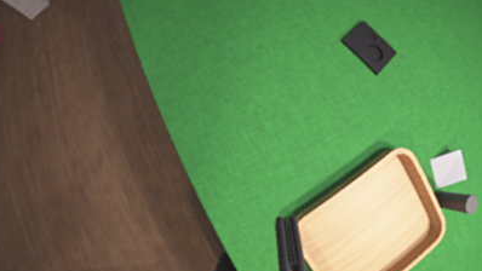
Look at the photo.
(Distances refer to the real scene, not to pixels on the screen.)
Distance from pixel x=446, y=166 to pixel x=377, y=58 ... 226 mm
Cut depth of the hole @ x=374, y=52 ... 7 mm
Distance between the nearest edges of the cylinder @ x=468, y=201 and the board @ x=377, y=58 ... 234 mm
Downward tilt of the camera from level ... 82 degrees
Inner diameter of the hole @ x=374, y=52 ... 33 mm
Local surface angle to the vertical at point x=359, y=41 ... 89 degrees
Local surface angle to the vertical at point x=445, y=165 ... 61 degrees
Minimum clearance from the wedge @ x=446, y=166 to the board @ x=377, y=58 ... 176 mm
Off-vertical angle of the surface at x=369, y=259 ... 90 degrees
